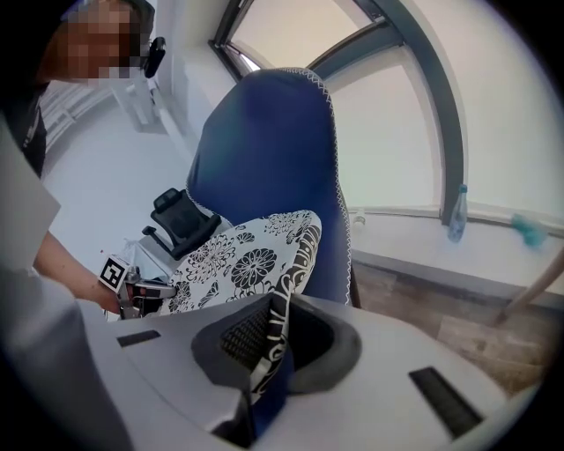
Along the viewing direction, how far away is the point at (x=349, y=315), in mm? approx. 66 mm
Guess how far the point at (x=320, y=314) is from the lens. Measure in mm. approx. 72 mm
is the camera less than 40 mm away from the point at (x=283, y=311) no
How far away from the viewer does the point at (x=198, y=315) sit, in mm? approx. 63 mm
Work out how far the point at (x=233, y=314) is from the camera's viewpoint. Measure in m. approx. 0.071 m
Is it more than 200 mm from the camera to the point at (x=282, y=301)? no
